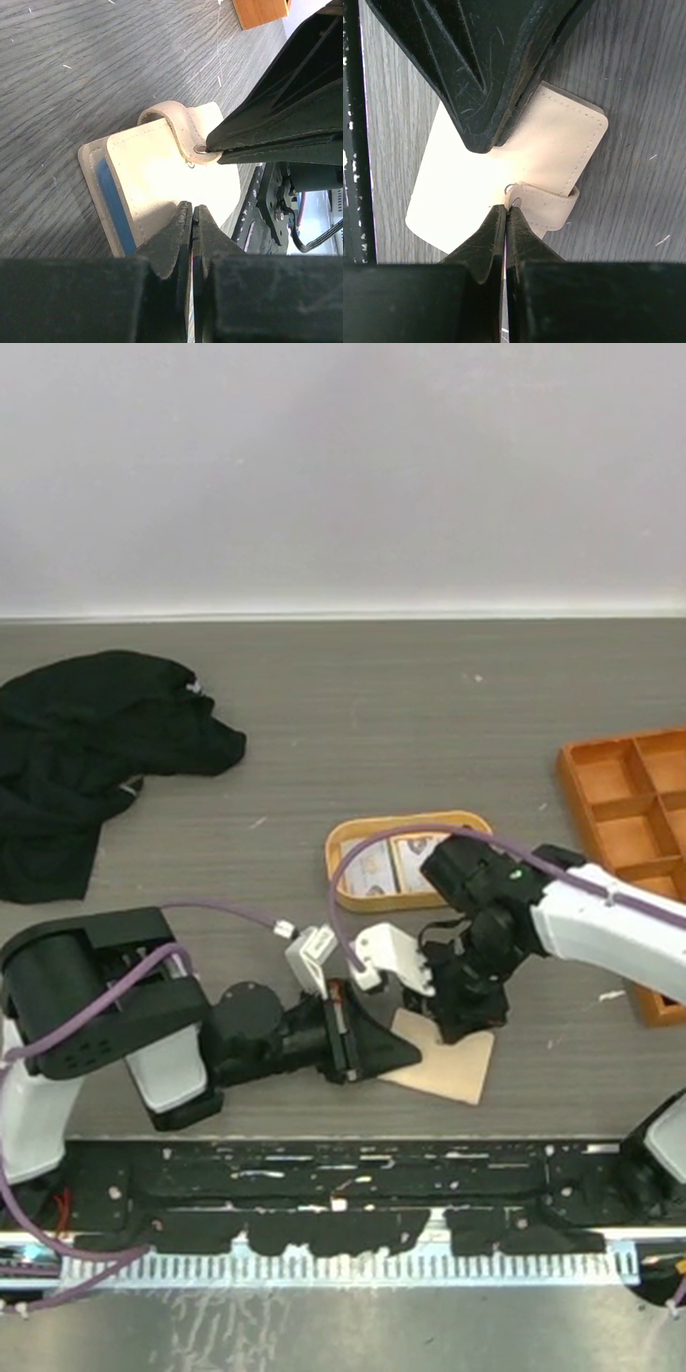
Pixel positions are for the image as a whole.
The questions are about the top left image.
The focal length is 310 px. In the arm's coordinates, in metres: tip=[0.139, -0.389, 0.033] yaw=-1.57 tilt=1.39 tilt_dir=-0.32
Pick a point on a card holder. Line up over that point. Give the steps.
Card holder: pixel (168, 171)
Going straight down, the gripper lands at: (190, 210)
Gap right in the image ≈ -0.016 m
Gap up in the image ≈ 0.016 m
Image right, in the arm's axes = (cos(yaw), sin(yaw)) = (cos(-1.57), sin(-1.57)) = (0.001, -1.000)
Image up, in the arm's axes = (-sin(yaw), cos(yaw)) = (1.000, 0.001)
Move = gap right × image right + gap up × image up = -0.016 × (0.001, -1.000) + 0.016 × (1.000, 0.001) = (0.016, 0.016) m
Target = tip + move = (0.139, -0.389) + (0.016, 0.016) = (0.155, -0.373) m
Distance to move = √(0.016² + 0.016²) = 0.023 m
Lined up to begin with (within 0.02 m)? 0.023 ≥ 0.02, so no
